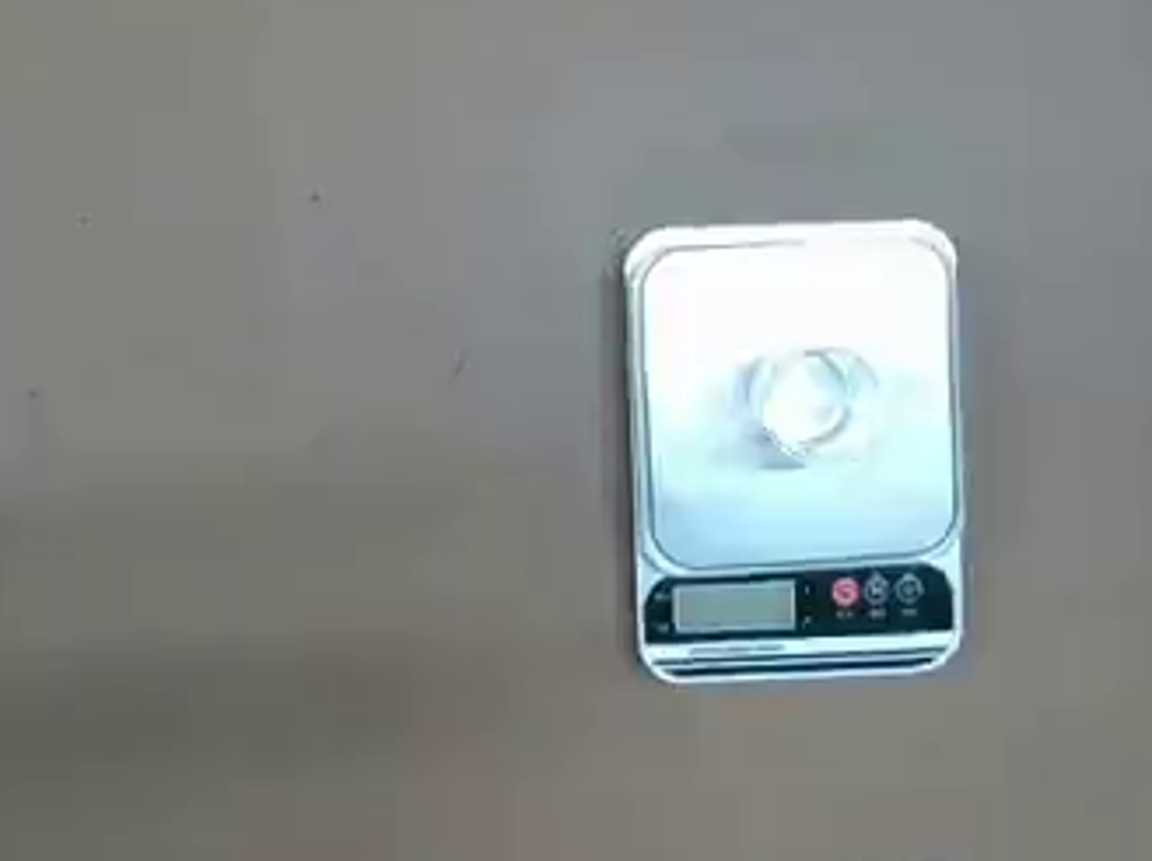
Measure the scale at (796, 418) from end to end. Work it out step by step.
Physical size ≈ 20.3 cm
Endpoints: (789, 224), (802, 676)
Size in the image = √((802 - 789)² + (676 - 224)²) = 452 px
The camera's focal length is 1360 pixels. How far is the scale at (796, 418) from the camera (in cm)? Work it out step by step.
Depth = focal length × physical size / size in the image = 1360 × 20.3 / 452 = 61.1 cm
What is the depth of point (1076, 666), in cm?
63.5
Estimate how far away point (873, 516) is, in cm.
59.8
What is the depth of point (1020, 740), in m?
0.64
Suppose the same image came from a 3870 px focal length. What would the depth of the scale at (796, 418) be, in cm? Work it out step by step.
Depth = focal length × physical size / size in the image = 3870 × 20.3 / 452 = 173.8 cm
